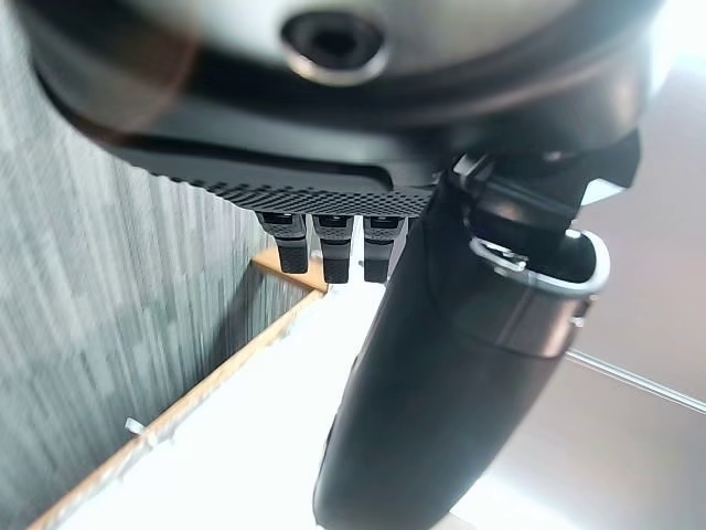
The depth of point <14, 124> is 53 cm.
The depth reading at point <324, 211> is 11 cm.
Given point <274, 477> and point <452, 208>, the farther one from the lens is point <274, 477>.
